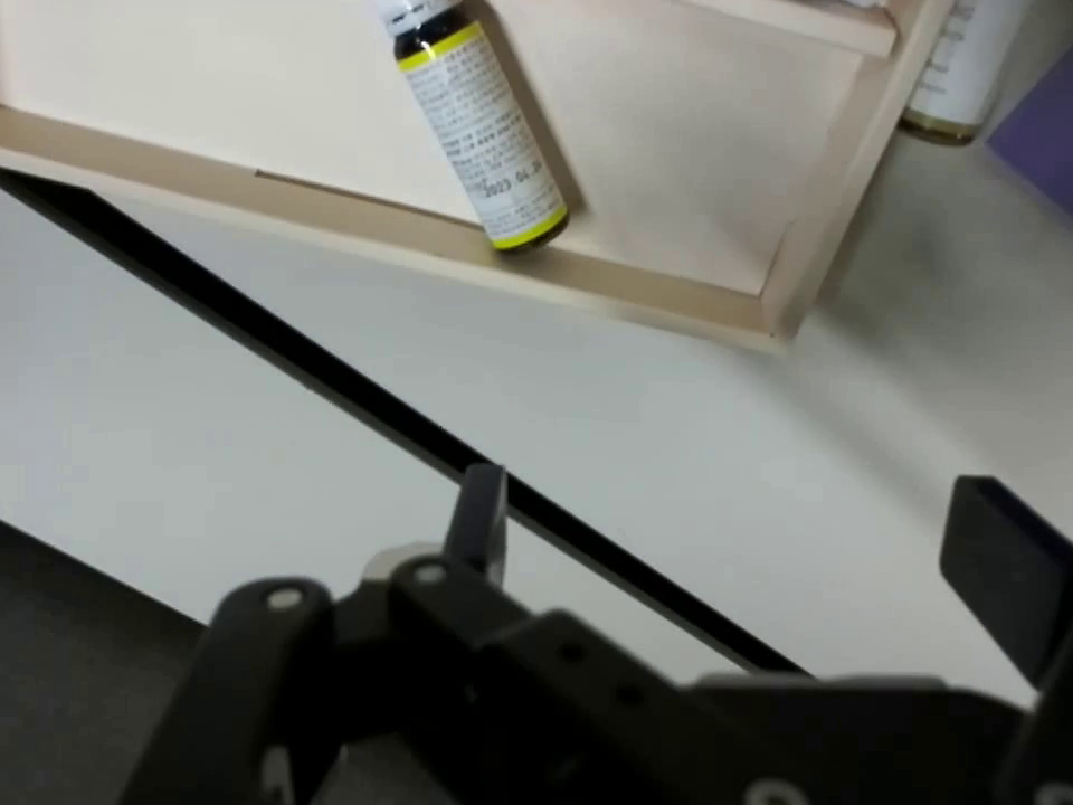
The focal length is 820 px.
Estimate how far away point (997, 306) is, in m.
0.261
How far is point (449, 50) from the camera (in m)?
0.215
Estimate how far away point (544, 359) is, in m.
0.285
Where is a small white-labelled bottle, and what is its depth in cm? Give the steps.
Location: (445, 54)
Edges: (436, 134), (514, 96)
Size in pixels = √((514 − 436)² + (134 − 96)²) = 87 px
Real size ≈ 2.4 cm
Distance = focal length × real size ÷ size in pixels = 820 × 2.4 ÷ 87 = 22.6 cm
